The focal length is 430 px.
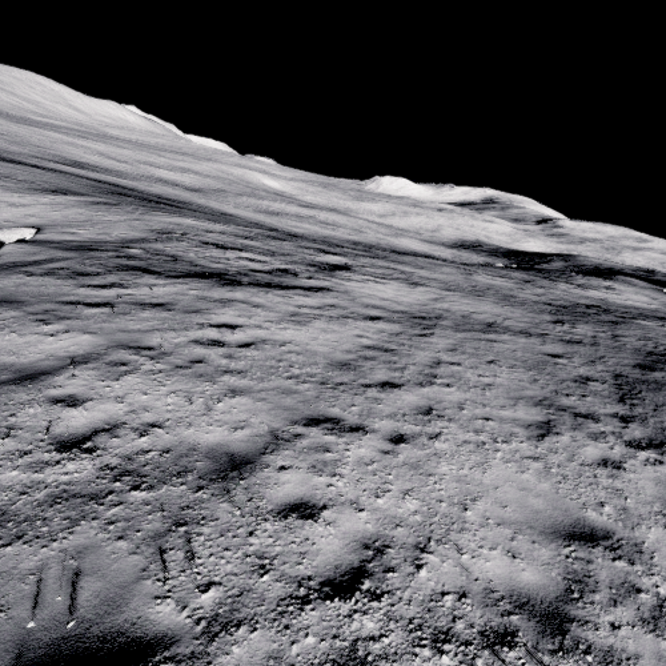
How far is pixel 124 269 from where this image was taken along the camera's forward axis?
1299cm

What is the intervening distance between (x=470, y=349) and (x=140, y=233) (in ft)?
47.2

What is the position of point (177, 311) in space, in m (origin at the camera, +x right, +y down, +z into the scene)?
(-3.91, -0.57, 10.65)

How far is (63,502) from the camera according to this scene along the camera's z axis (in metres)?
5.04

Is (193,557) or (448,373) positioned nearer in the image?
(193,557)

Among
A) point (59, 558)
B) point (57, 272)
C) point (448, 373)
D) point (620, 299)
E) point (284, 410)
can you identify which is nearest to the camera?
point (59, 558)

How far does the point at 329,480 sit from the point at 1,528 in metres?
3.77

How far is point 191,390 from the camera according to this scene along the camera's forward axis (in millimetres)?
7390

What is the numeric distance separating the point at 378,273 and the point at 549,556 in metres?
16.0

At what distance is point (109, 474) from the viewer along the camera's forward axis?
5538 mm

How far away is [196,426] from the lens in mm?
6595

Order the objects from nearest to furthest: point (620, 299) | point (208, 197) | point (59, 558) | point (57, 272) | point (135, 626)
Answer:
point (135, 626), point (59, 558), point (57, 272), point (620, 299), point (208, 197)

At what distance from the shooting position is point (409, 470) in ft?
21.3

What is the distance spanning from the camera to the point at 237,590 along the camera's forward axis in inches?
170

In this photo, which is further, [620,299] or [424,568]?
[620,299]

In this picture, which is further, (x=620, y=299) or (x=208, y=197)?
(x=208, y=197)

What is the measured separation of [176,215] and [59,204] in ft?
19.2

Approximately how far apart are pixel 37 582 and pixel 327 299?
1101 cm

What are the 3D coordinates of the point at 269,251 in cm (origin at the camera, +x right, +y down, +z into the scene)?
(-295, -384, 1962)

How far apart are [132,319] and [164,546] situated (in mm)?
6448

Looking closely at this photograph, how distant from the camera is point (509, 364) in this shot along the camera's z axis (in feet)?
38.4

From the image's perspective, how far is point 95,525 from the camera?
4782mm

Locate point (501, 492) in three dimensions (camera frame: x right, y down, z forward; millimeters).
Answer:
(2487, 2339, 6463)
